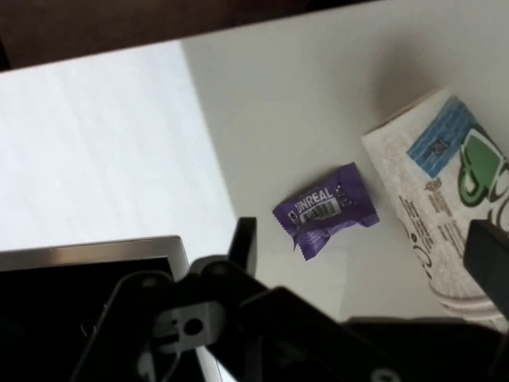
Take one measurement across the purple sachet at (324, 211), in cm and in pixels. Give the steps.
Actual span ≈ 6.9 cm
Edges: (287, 232), (367, 189)
Span in the image = √((367 − 287)² + (232 − 189)²) = 91 px
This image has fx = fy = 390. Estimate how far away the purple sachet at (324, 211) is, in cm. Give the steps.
Distance = focal length × actual span / span in the image = 390 × 6.9 / 91 = 29.6 cm
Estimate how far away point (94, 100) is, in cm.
30.0
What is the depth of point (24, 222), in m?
0.35
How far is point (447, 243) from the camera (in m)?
0.21
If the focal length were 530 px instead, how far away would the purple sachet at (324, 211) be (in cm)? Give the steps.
Distance = focal length × actual span / span in the image = 530 × 6.9 / 91 = 40.2 cm
